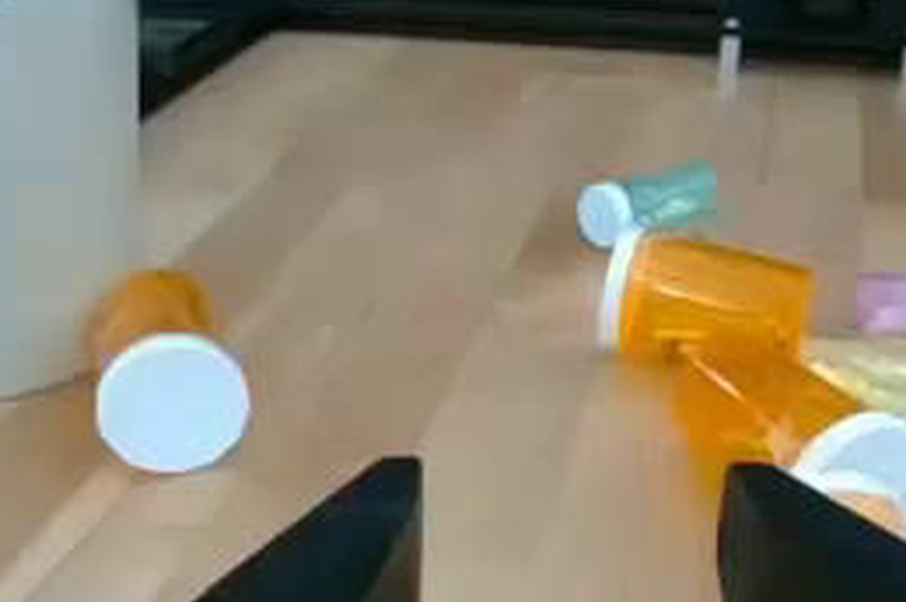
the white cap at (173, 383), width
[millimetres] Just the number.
46

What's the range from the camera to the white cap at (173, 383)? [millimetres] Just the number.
344

